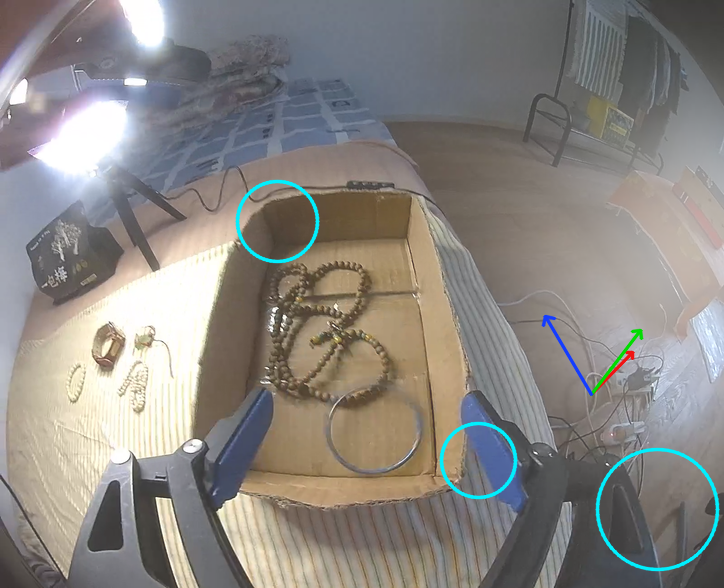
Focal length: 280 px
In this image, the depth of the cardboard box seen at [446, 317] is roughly 19.3cm.
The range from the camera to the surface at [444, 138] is 122.2cm.
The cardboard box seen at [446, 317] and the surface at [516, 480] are 14.1cm apart.
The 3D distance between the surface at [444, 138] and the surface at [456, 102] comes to 40.1cm.
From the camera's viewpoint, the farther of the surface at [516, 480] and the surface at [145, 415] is the surface at [145, 415].
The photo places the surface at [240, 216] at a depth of 36.7cm.
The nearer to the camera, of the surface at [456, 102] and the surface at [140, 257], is the surface at [140, 257].
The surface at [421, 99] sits 126.6cm from the camera.
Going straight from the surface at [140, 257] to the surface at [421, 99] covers 165.4cm.
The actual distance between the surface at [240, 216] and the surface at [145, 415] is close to 29.9cm.
